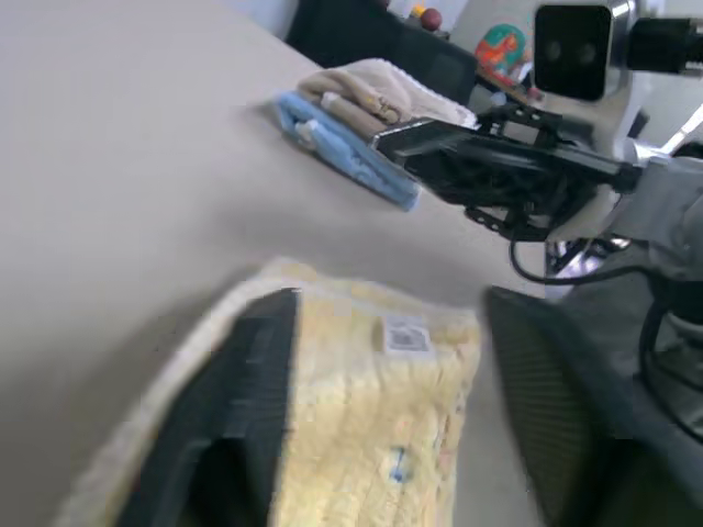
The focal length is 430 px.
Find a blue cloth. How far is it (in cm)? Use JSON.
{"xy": [337, 145], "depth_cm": 40.9}
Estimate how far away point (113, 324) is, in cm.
19.0
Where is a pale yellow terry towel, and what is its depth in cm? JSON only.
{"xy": [369, 405], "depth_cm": 17.4}
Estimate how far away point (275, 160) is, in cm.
37.4
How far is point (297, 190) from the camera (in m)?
0.354
